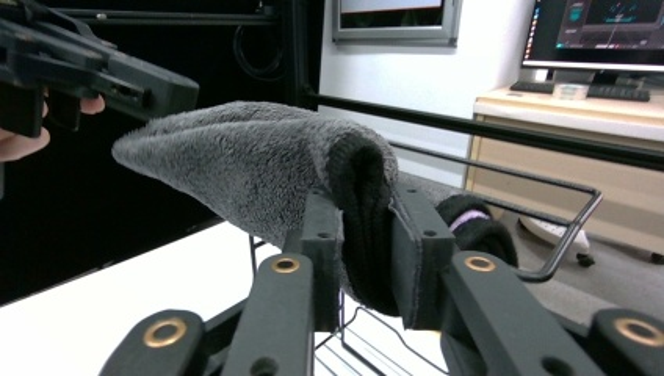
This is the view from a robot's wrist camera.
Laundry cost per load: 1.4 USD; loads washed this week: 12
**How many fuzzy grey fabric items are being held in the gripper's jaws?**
One fuzzy grey fabric item is held in the jaws.

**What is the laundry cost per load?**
1.4 USD

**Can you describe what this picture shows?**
A dark gripper holds a fuzzy grey piece of fabric above a white surface and a black wire rack, with a desk and a monitor in the background.

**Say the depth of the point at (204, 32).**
Maybe 1.33 meters.

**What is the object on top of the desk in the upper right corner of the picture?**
It is a computer monitor with a dark screen.

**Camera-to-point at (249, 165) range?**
Roughly 0.11 meters from the viewpoint.

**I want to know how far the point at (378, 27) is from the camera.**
Around 1.48 meters.

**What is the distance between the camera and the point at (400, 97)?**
1.52 meters from the camera.

